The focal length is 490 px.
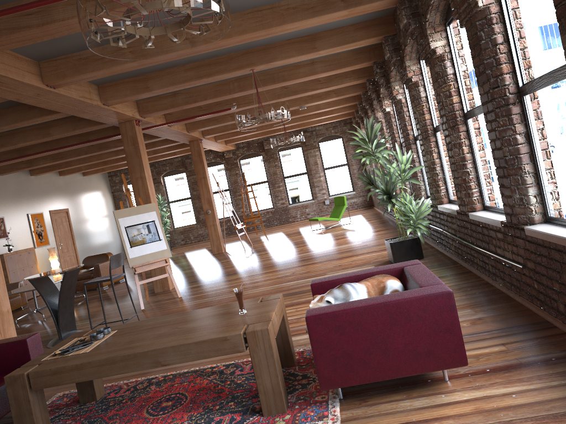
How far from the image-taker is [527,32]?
3.44 meters

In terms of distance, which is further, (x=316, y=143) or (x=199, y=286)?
(x=316, y=143)

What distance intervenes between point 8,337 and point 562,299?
4.56 metres

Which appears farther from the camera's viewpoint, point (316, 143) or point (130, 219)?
point (316, 143)

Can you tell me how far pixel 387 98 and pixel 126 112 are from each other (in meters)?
4.87

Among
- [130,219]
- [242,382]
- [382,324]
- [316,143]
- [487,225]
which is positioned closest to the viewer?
[382,324]

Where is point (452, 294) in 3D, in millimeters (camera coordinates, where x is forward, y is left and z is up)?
(2779, -965, -597)

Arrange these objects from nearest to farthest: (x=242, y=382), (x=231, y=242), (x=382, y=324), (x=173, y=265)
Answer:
(x=382, y=324) → (x=242, y=382) → (x=173, y=265) → (x=231, y=242)

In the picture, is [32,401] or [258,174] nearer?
[32,401]

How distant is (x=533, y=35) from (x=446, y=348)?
2.19 metres

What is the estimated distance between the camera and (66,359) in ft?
10.6

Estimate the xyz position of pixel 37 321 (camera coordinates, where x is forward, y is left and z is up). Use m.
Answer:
(8.42, 4.23, -2.27)

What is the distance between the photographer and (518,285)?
4.13 metres

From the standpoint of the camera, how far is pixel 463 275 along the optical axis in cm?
541

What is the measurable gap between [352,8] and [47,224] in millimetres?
11597

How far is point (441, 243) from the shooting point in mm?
6969

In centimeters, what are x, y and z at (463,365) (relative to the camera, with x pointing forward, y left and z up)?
(278, -103, -100)

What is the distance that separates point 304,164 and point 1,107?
11664 millimetres

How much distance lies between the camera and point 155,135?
10.8 m

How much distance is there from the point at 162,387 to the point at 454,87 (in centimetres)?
404

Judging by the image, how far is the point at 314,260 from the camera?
8604 millimetres

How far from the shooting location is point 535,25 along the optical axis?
331cm

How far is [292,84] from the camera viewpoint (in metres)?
9.82
